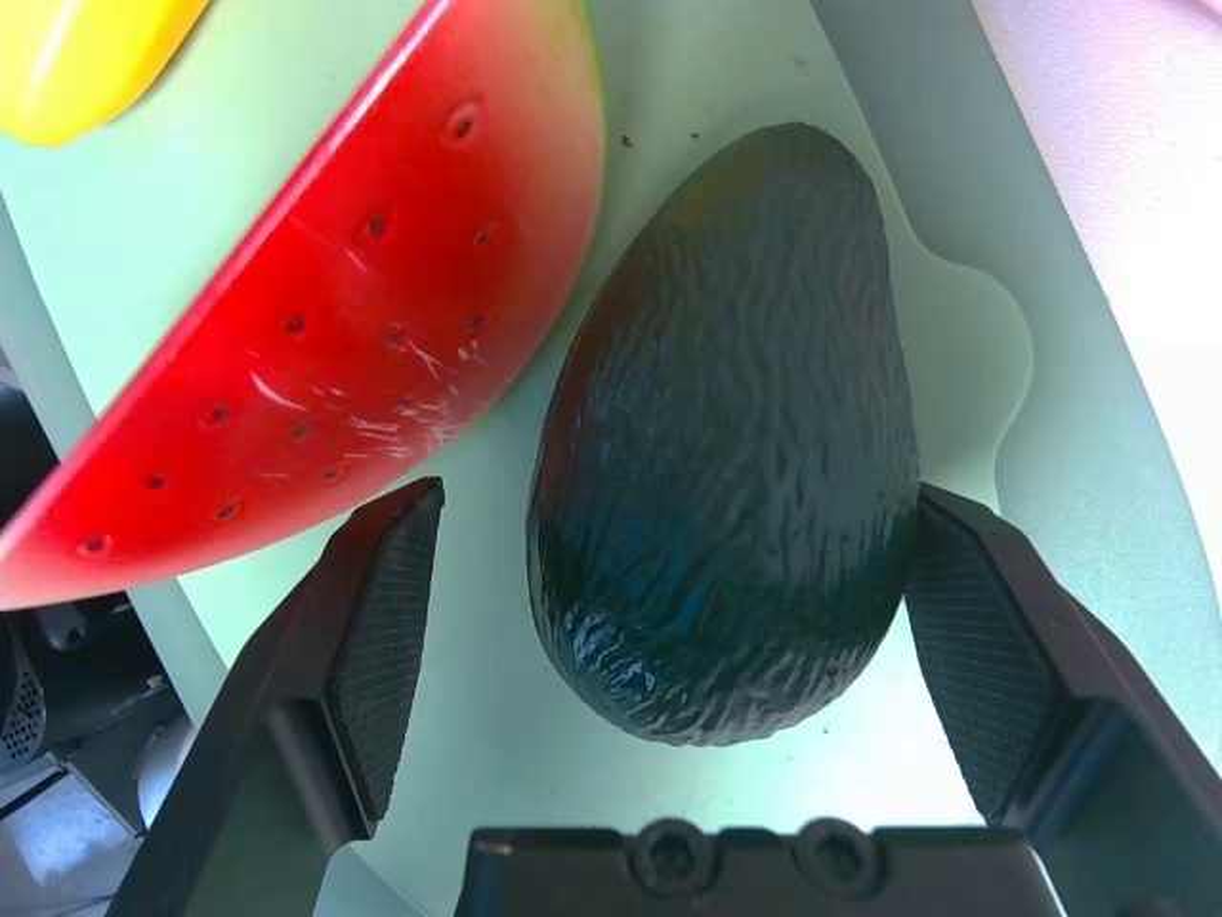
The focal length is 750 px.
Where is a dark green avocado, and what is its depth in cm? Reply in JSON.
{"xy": [736, 438], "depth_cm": 8.9}
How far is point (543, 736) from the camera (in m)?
0.161
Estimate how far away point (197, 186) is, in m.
0.160
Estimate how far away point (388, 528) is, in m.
0.104
